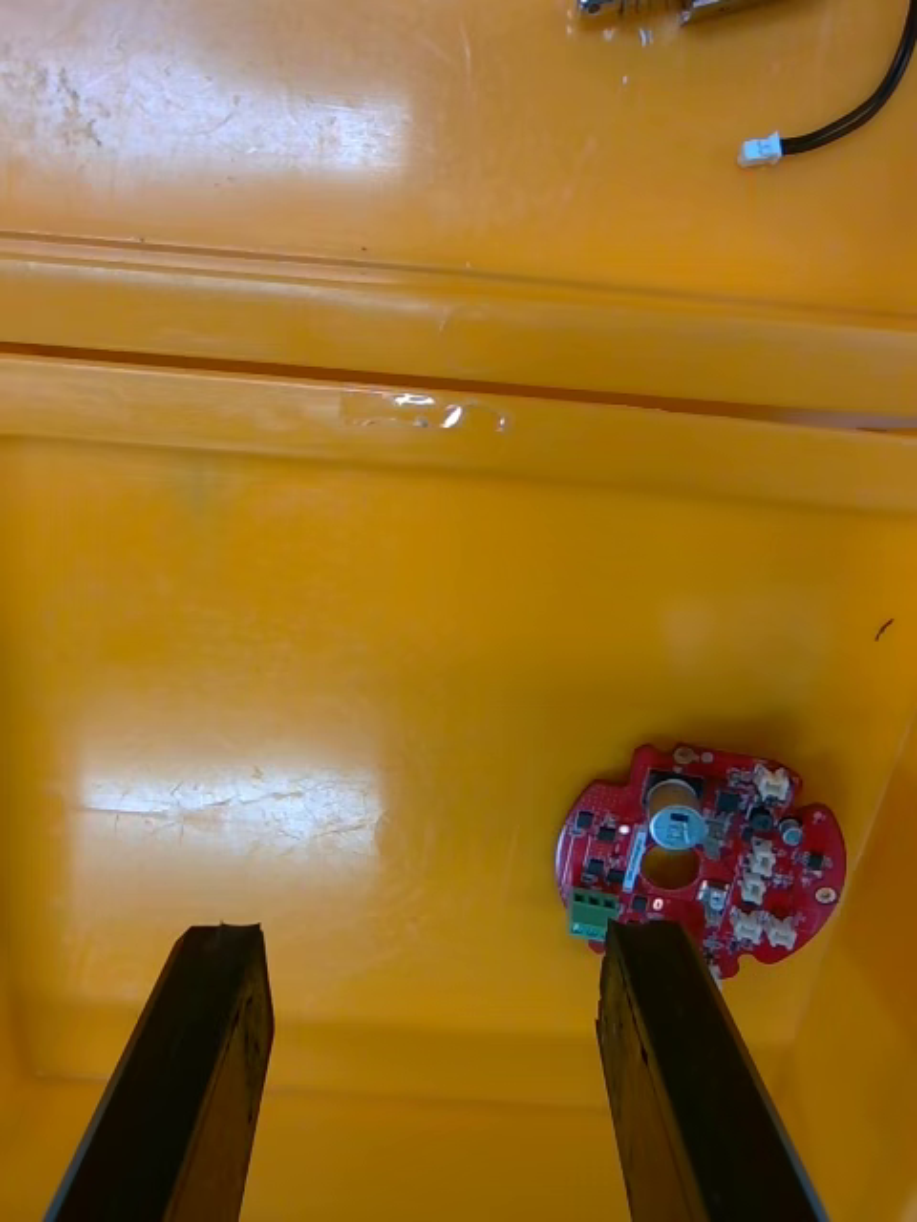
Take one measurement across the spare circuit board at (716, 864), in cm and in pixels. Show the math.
Real size ≈ 9.2 cm
Edge pixels: (559, 829), (841, 892)
Size in pixels = √((841 − 559)² + (892 − 829)²) = 289 px
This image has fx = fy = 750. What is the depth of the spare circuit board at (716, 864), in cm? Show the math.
Distance from the camera = focal length × real size ÷ size in pixels = 750 × 9.2 ÷ 289 = 23.9 cm
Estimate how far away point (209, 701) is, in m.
0.236
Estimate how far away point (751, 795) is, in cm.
23.2
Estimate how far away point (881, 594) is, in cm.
22.1
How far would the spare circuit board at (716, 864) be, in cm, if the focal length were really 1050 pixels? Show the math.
Distance from the camera = focal length × real size ÷ size in pixels = 1050 × 9.2 ÷ 289 = 33.4 cm
